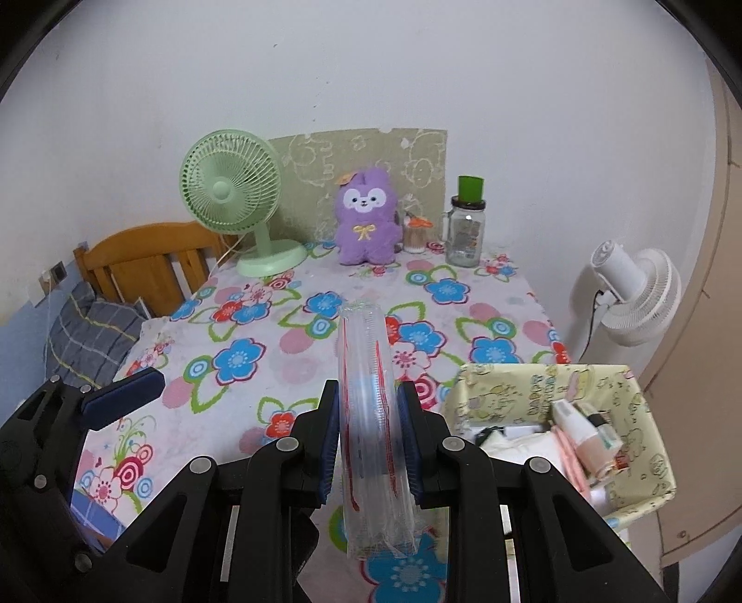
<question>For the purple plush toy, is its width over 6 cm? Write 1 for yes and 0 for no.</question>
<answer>1</answer>
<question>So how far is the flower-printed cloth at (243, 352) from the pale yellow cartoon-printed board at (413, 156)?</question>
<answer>53.9 cm</answer>
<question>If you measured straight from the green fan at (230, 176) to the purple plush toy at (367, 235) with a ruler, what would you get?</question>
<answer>29.0 cm</answer>
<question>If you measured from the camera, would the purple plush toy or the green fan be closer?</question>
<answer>The green fan</answer>
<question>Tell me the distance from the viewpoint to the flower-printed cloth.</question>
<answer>39.4 cm</answer>
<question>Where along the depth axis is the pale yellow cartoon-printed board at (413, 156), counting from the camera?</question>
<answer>57.1 cm</answer>
